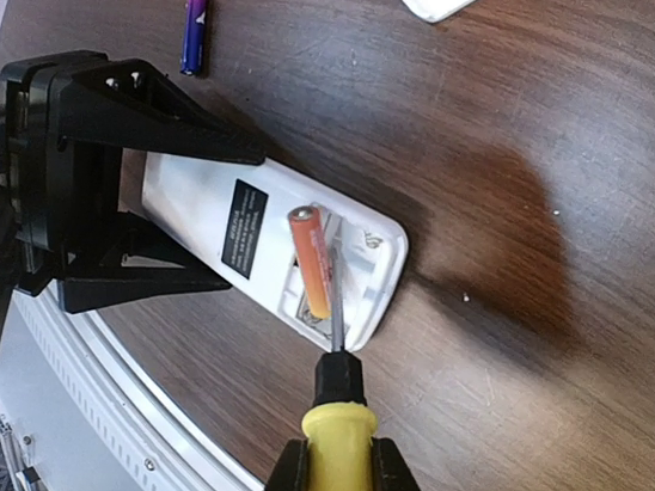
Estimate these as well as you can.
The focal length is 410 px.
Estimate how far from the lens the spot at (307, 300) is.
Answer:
14.4 centimetres.
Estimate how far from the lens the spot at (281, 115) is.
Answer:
16.2 centimetres.
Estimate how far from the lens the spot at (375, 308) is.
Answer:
13.7 centimetres.
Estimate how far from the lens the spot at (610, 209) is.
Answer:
10.6 centimetres.
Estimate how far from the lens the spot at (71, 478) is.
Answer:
38.3 centimetres.
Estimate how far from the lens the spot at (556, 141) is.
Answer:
11.2 centimetres.
